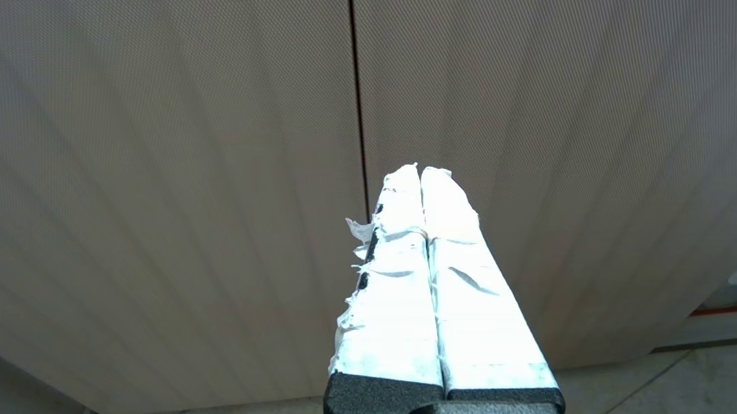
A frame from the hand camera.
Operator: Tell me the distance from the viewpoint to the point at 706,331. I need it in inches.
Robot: It's 29.7 inches away.
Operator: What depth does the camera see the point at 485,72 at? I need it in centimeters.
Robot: 43.9 centimeters.
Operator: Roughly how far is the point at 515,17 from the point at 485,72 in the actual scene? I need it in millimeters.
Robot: My estimate is 56 millimeters.
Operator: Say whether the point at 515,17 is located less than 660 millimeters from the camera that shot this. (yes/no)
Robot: yes
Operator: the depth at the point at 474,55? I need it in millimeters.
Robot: The depth is 426 millimeters.
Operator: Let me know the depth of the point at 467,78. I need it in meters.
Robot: 0.441 meters.
